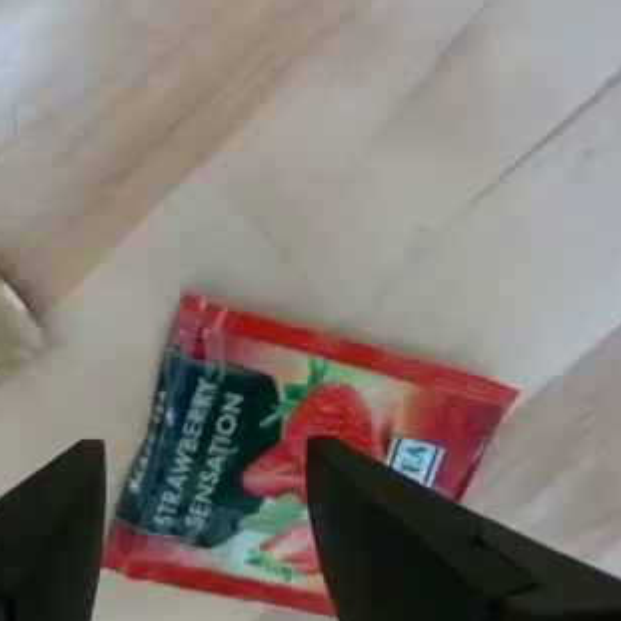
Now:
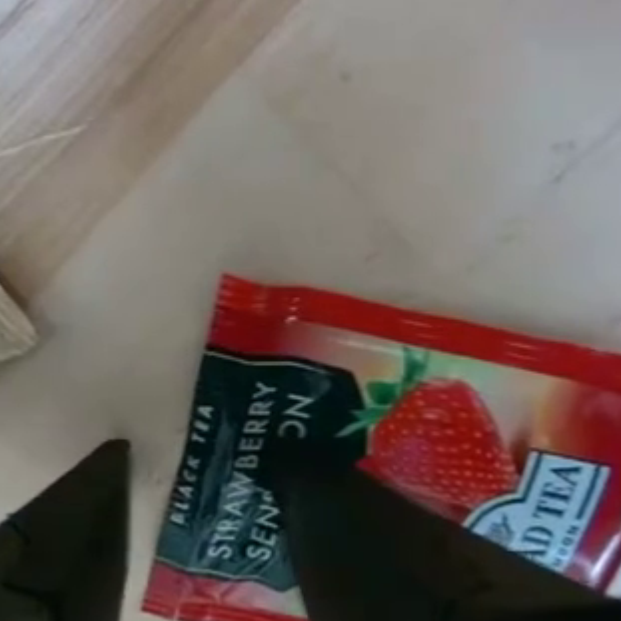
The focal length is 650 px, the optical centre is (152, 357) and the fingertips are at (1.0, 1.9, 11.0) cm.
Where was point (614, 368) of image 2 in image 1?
[449, 378]
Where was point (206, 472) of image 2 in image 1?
[158, 448]
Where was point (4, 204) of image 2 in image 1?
[30, 246]
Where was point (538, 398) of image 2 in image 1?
[399, 398]
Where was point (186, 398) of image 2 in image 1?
[151, 389]
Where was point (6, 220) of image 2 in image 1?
[30, 257]
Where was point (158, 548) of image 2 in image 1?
[117, 509]
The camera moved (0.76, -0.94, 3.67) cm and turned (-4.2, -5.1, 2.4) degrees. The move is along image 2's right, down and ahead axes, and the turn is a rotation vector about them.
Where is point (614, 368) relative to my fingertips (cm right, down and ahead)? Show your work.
In image 1: (449, 378)
Lens distortion: small
With the camera's turn undone = (449, 378) rotated by (4.2, 5.1, -2.4) degrees = (522, 316)
Parallax in x = 522 − 614 = -92 px
Pixels from centre = 522 − 152 = 370 px
Depth = (focal length × move right − pixels from centre × move ahead) ÷ parallax = (650 × 0.76 − 370 × 3.67) ÷ (-92) = (494 − 1357.9) ÷ (-92) = -863.9 ÷ (-92) = 9.4 cm
Right of the camera = (x − centre x) × depth ÷ focal length = (614 − 152) × 9.4 ÷ 650 = 6.7 cm
Down from the camera = (y − centre y) × depth ÷ focal length = (368 − 357) × 9.4 ÷ 650 = 0.2 cm
From the fingertips = (right, down, depth) − fingertips = (6.7, 0.2, 9.4) − (1.0, 1.9, 11.0) = (5.7, -1.7, -1.6) cm
Between the fingers? no
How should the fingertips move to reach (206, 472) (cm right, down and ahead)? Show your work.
In image 1: (158, 448)
Lens distortion: small
With the camera's turn undone = (158, 448) rotated by (4.2, 5.1, -2.4) degrees = (219, 399)
Parallax in y = 399 − 472 = -73 px
Pixels from centre = 399 − 357 = 42 px
Depth = (focal length × move down − pixels from centre × move ahead) ÷ parallax = (650 × (-0.94) − 42 × 3.67) ÷ (-73) = (-611 − 154.14) ÷ (-73) = -765.14 ÷ (-73) = 10.5 cm
Right of the camera = (x − centre x) × depth ÷ focal length = (206 − 152) × 10.5 ÷ 650 = 0.9 cm
Down from the camera = (y − centre y) × depth ÷ focal length = (472 − 357) × 10.5 ÷ 650 = 1.9 cm
From the fingertips = (right, down, depth) − fingertips = (0.9, 1.9, 10.5) − (1.0, 1.9, 11.0) = (-0.1, 0.0, -0.5) cm
Between the fingers? yes
